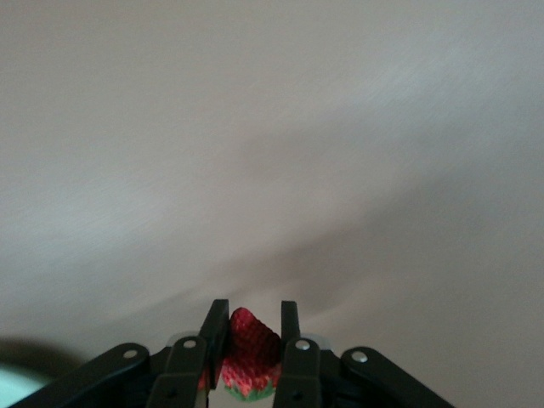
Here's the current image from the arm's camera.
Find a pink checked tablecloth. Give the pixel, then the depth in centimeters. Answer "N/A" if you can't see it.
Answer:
N/A
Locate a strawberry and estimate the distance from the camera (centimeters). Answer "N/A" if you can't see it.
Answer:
(249, 355), 13.7 cm
